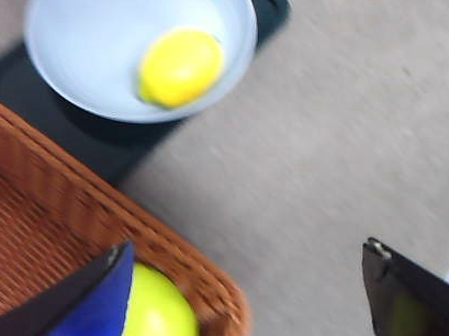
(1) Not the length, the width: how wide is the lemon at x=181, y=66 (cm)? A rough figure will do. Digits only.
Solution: 7
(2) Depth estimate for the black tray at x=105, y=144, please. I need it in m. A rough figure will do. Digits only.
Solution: 0.43
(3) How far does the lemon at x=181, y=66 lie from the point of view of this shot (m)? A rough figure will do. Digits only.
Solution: 0.41
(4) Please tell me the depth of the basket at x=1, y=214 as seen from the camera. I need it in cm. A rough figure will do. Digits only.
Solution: 39
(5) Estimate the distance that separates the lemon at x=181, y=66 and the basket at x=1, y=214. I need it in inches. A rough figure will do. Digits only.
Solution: 7
